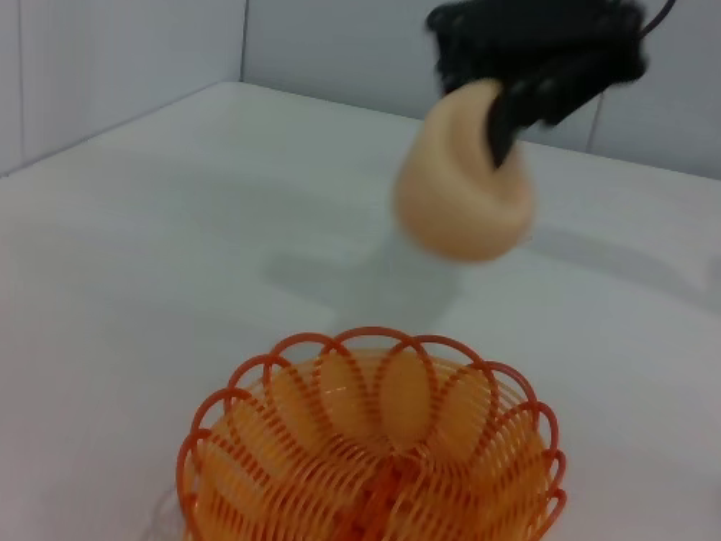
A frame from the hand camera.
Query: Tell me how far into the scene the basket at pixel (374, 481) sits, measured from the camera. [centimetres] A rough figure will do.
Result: 40 cm
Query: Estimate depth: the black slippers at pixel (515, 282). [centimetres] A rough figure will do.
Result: I can't see the black slippers here.
